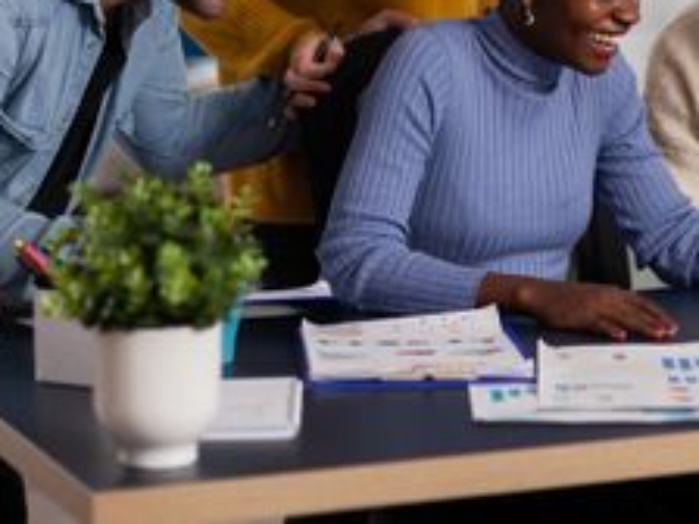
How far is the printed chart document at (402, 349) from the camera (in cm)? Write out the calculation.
Opposite edges: (306, 371), (531, 360)
Actual span ≈ 21.0 cm
Span in pixels = √((531 − 306)² + (371 − 360)²) = 225 px
Focal length ≈ 2400 px
Depth = focal length × actual span ÷ span in pixels = 2400 × 21.0 ÷ 225 = 224.0 cm
